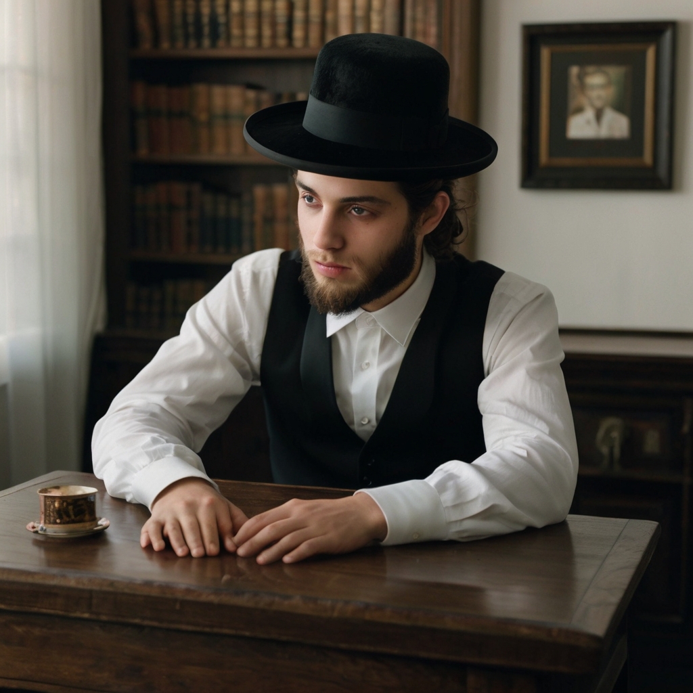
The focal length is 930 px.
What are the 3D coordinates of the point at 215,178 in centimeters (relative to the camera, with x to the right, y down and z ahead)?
(-52, -67, 369)

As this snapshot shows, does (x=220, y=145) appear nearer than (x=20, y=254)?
No

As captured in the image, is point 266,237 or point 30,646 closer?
point 30,646

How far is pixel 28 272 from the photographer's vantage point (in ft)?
9.80

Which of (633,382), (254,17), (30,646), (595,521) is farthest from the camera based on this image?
(254,17)

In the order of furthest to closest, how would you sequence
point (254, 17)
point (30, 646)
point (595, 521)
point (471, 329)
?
point (254, 17)
point (471, 329)
point (595, 521)
point (30, 646)

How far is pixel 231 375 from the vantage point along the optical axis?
6.51ft

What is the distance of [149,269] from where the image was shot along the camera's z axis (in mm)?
3711

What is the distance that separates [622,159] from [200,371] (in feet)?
6.10

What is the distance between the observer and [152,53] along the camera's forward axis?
3438mm

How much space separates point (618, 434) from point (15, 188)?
201 centimetres

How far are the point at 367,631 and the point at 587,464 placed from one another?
6.17ft

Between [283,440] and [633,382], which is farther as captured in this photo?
[633,382]

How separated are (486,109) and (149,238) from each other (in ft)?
4.40

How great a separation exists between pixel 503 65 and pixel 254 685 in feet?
8.54

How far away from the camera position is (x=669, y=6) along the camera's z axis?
306 centimetres

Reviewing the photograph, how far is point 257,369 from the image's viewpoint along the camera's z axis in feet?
6.81

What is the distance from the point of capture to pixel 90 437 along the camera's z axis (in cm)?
330

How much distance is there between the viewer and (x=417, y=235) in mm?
1949

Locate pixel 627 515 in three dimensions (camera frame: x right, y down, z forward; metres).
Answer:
(0.85, 0.51, 2.81)

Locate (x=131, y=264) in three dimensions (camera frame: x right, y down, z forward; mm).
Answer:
(-844, -320, 3639)

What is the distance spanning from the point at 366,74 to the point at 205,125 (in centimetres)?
192

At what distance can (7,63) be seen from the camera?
2.83 m
